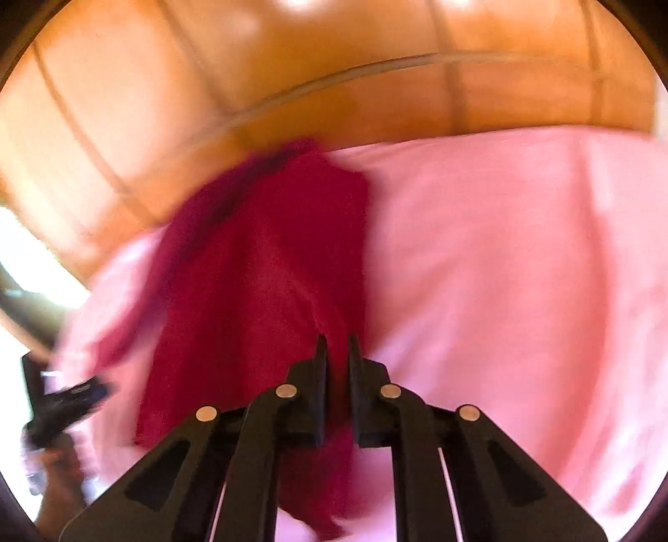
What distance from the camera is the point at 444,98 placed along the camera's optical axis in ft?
1.125

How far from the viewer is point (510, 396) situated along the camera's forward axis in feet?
0.400

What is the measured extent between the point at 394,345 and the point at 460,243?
0.110m

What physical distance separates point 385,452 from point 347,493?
38 mm

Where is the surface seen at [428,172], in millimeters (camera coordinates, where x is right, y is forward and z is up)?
(116, 278, 129)

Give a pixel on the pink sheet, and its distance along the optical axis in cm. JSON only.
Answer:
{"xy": [522, 271], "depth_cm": 16.8}

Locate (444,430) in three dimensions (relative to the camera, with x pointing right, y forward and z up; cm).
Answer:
(3.5, 6.5, -4.8)

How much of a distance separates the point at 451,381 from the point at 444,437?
0.094 meters

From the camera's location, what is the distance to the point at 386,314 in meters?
0.195

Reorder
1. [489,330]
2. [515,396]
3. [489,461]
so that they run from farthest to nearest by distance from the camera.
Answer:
[489,330], [515,396], [489,461]

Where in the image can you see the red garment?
(259,271)

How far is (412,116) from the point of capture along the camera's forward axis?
383 millimetres

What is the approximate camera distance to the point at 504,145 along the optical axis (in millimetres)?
263

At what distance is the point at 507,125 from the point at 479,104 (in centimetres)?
7.9

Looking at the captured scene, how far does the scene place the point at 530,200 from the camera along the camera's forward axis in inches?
7.93

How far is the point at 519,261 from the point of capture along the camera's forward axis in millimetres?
173

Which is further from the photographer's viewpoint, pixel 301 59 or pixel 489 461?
pixel 301 59

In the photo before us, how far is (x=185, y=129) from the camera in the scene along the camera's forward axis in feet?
1.323

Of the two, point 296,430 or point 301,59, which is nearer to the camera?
point 296,430
